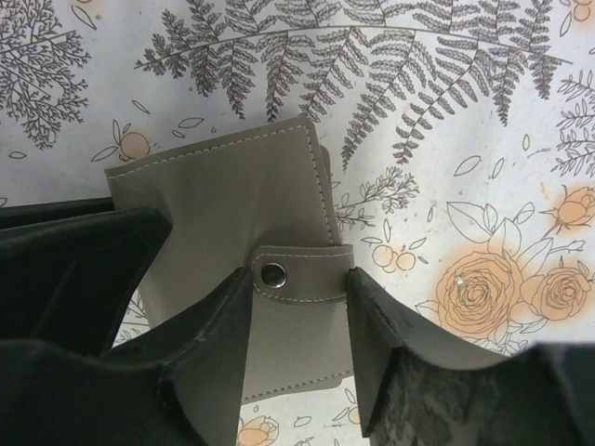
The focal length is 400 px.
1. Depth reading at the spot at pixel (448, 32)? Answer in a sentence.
I'd say 15.0 centimetres.
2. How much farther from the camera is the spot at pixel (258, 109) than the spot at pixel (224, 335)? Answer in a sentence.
Depth difference is 5.7 centimetres.
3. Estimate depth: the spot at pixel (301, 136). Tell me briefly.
Close to 14.6 centimetres.
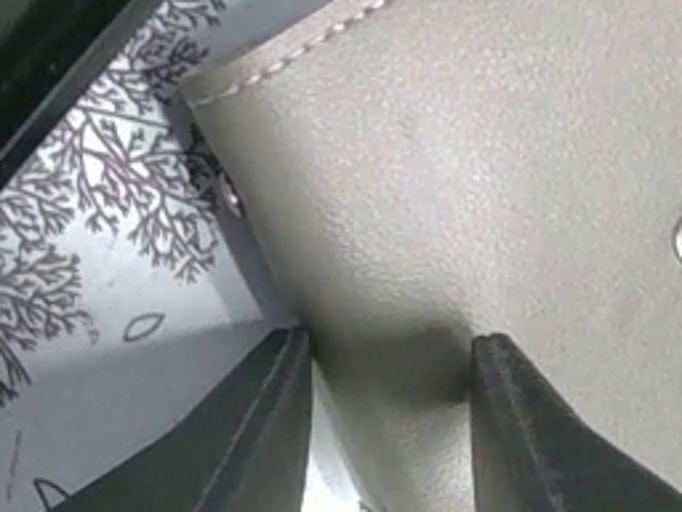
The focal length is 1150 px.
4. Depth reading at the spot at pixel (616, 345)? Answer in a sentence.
I'd say 15.0 centimetres.
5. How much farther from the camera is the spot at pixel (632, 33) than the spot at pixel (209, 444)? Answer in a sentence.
Depth difference is 3.9 centimetres.
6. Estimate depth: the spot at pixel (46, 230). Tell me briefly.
Close to 13.4 centimetres.
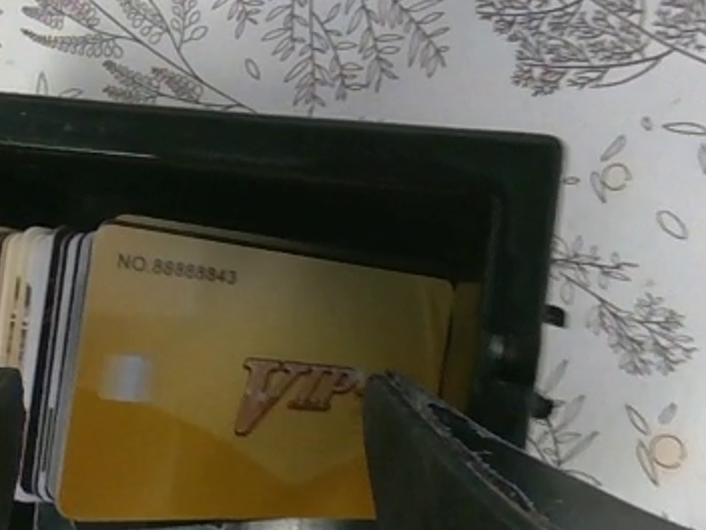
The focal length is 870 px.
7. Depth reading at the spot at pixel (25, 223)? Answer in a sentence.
I'd say 16.9 centimetres.
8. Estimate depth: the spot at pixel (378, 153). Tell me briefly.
Close to 14.1 centimetres.
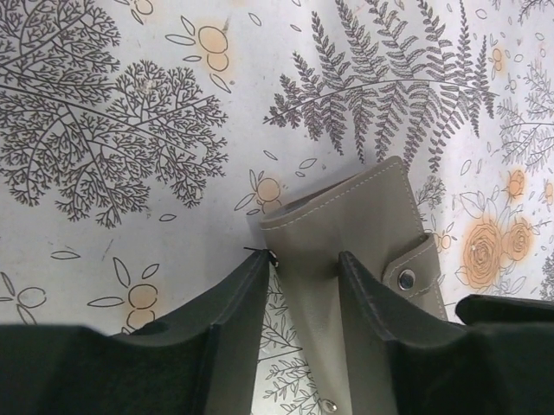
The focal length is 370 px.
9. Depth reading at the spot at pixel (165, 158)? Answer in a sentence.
I'd say 13.5 centimetres.
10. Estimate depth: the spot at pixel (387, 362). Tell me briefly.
Close to 5.9 centimetres.
